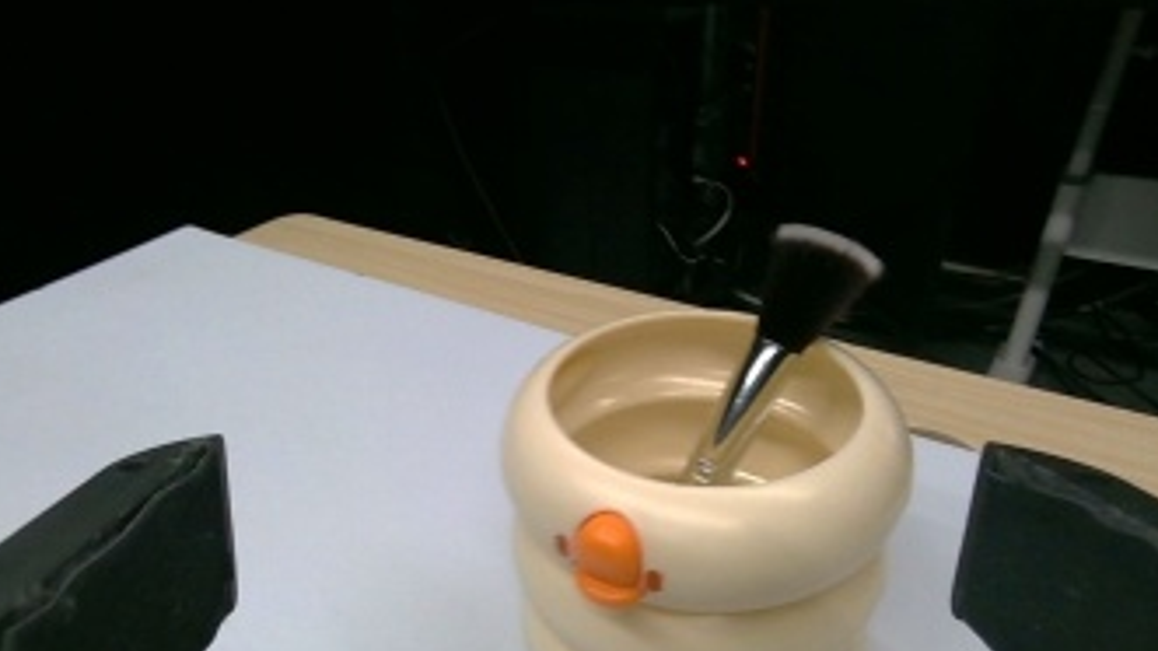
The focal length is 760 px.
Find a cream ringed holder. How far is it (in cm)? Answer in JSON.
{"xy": [704, 526], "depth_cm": 15.6}
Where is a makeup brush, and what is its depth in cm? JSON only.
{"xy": [788, 344], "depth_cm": 19.8}
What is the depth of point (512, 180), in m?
1.456
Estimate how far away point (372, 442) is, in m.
0.351
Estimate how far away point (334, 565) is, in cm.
28.9
